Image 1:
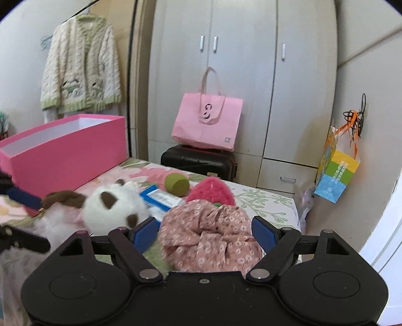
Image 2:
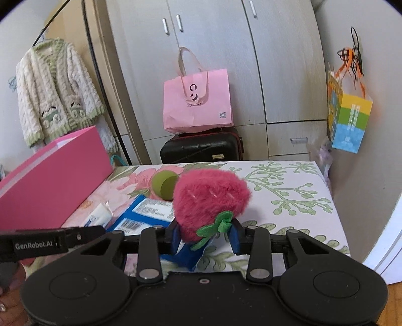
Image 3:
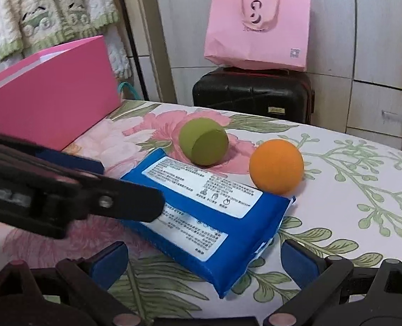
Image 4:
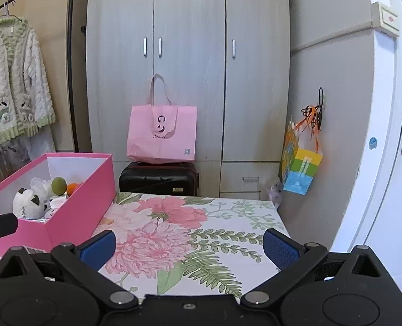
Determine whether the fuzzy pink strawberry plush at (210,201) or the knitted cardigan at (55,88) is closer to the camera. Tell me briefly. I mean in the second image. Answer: The fuzzy pink strawberry plush, by the look of it.
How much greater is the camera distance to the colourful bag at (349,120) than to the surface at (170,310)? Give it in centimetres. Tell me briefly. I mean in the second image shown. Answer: Approximately 36.3 centimetres.
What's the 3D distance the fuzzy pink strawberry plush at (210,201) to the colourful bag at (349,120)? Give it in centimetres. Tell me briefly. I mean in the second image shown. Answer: Roughly 54.3 centimetres.
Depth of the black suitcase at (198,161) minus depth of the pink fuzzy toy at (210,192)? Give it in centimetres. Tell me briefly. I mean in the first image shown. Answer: Estimated 61.8 centimetres.
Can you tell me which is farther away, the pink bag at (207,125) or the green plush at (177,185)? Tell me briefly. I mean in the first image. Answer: The pink bag is more distant.
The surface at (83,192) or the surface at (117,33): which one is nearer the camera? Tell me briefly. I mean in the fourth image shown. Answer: That's the surface at (83,192).
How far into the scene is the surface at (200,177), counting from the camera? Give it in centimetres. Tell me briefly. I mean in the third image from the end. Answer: Its depth is about 12.3 centimetres.
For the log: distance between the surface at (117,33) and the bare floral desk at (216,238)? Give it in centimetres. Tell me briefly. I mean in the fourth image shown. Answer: Around 103.6 centimetres.
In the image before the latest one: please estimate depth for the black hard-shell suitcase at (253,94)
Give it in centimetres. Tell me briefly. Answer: It's about 71.1 centimetres away.
